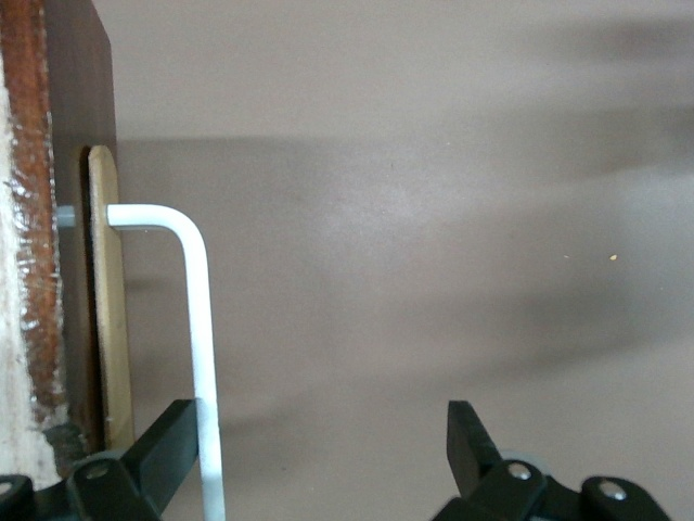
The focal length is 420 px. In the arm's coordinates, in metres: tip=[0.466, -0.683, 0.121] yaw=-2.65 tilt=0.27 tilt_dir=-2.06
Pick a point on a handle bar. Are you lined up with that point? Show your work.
Handle bar: at (196, 305)
Going straight down, the gripper lands at: (293, 366)
Error right in the image ≈ -0.046 m
Error up in the image ≈ 0.048 m
Image right, in the arm's axes = (cos(yaw), sin(yaw)) = (cos(-2.65), sin(-2.65)) = (-0.882, -0.472)
Image up, in the arm's axes = (-sin(yaw), cos(yaw)) = (0.472, -0.882)
Move = error right · image right + error up · image up = -0.046 · (-0.882, -0.472) + 0.048 · (0.472, -0.882) = (0.063, -0.021) m
New position = tip + move = (0.466, -0.683) + (0.063, -0.021) = (0.529, -0.704) m
Length of the move = √(0.063² + (-0.021)²) = 0.066 m
Lined up (within 0.02 m)? 0.066 ≥ 0.02, so no
